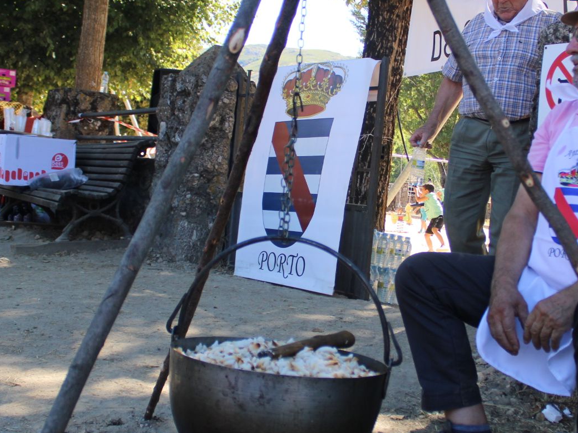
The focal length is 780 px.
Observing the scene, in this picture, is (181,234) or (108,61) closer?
(181,234)

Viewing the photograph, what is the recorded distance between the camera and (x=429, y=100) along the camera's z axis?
1221 inches

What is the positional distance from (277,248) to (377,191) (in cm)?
97

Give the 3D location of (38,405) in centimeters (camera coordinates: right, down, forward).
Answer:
(-103, 78, 332)

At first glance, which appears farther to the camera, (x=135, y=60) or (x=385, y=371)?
(x=135, y=60)

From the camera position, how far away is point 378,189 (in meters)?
6.83

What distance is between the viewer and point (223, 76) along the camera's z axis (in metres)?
2.19

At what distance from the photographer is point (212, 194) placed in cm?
713

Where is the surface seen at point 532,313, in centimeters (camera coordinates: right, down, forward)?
(74, 30, 233)

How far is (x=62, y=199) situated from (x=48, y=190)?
370 millimetres

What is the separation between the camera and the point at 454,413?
2.72m

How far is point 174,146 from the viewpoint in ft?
24.1

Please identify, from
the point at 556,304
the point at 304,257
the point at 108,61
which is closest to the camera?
the point at 556,304

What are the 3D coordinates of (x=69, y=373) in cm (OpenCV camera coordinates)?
(-56, 40, 204)

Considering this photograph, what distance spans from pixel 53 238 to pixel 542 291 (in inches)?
273

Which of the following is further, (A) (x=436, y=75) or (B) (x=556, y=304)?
(A) (x=436, y=75)

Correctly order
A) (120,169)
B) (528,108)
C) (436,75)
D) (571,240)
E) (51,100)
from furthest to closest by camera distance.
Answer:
(436,75) > (51,100) > (120,169) > (528,108) > (571,240)

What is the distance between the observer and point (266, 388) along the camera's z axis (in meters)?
2.01

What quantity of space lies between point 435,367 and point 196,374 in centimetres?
96

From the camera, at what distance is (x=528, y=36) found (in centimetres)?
421

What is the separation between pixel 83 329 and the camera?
15.3 ft

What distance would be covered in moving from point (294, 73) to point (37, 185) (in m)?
3.20

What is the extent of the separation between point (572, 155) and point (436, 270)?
0.61 metres
